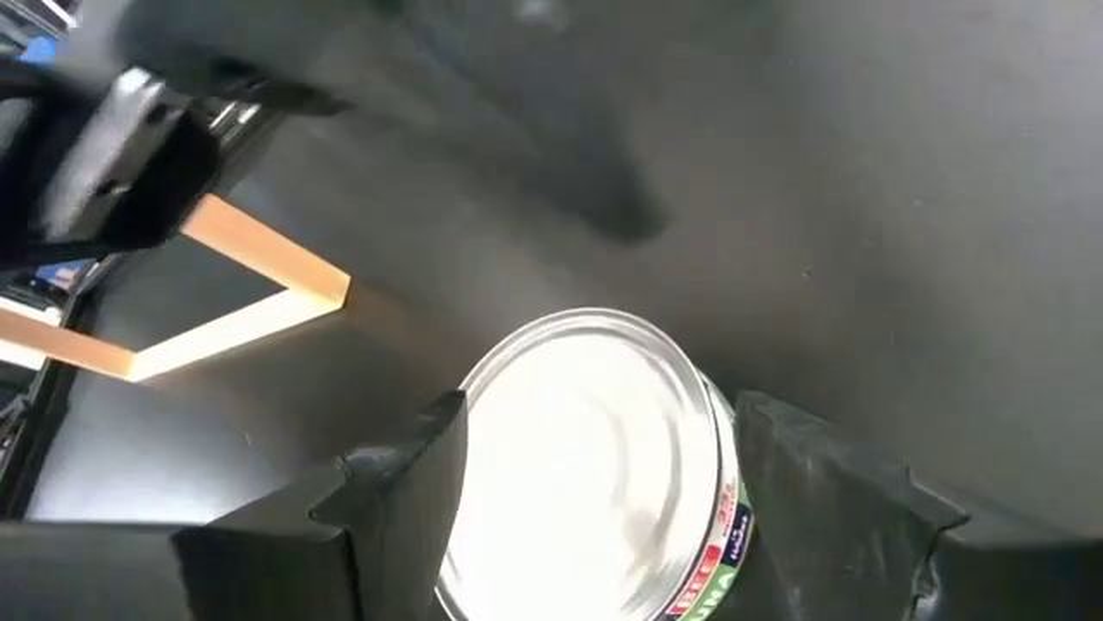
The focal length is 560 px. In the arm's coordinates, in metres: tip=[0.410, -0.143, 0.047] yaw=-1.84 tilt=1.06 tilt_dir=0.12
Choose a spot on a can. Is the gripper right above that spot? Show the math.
Can: at (586, 466)
Spot straight below the gripper: (665, 452)
Error right in the picture ≈ -0.021 m
Error up in the picture ≈ 0.001 m
Picture right, in the arm's axes = (cos(yaw), sin(yaw)) = (cos(-1.84), sin(-1.84)) = (-0.266, -0.964)
Picture up, in the arm's axes = (-sin(yaw), cos(yaw)) = (0.964, -0.266)
Move = error right × picture right + error up × picture up = -0.021 × (-0.266, -0.964) + 0.001 × (0.964, -0.266) = (0.007, 0.020) m
Target = tip + move = (0.410, -0.143) + (0.007, 0.020) = (0.417, -0.123) m
Distance to move = √(0.007² + 0.020²) = 0.021 m
Lined up (within 0.02 m)? 0.021 ≥ 0.02, so no
